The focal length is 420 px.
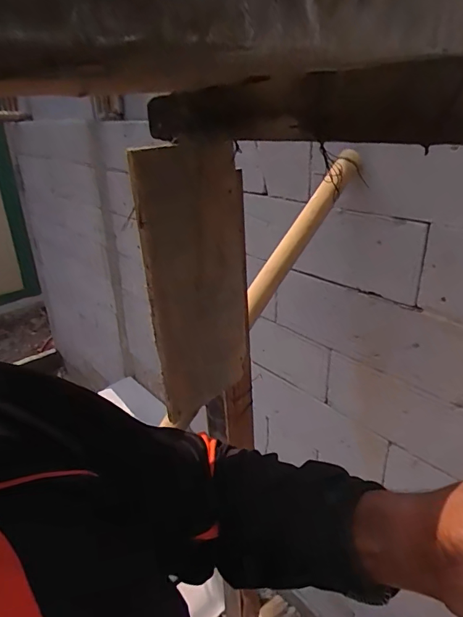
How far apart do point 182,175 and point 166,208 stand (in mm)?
47

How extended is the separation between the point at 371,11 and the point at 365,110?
162mm

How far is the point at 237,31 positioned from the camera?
0.577ft

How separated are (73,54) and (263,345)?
1.32 metres

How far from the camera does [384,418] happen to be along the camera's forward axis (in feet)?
3.85

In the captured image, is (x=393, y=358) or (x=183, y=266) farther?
(x=393, y=358)

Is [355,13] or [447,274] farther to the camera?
[447,274]

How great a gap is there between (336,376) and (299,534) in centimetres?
99.8

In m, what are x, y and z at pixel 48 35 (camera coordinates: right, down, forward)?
(-0.059, -0.088, 0.137)

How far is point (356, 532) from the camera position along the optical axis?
0.28 meters

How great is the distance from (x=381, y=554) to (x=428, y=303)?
2.675 ft

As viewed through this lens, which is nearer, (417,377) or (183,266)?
(183,266)

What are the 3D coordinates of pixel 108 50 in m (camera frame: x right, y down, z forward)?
(-0.046, -0.097, 0.159)

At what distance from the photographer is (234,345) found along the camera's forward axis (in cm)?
72.9

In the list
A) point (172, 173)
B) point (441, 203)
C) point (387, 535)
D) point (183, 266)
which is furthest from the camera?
point (441, 203)

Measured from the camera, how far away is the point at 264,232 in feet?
4.32

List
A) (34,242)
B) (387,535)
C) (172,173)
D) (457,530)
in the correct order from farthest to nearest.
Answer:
(34,242) → (172,173) → (387,535) → (457,530)

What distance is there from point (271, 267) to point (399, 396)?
50.5 cm

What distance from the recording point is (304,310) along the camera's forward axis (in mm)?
1292

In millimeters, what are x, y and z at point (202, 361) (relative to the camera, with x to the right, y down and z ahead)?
(-46, 86, 686)

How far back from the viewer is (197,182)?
56.3 centimetres

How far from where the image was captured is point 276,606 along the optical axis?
1720mm

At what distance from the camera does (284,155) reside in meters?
1.15
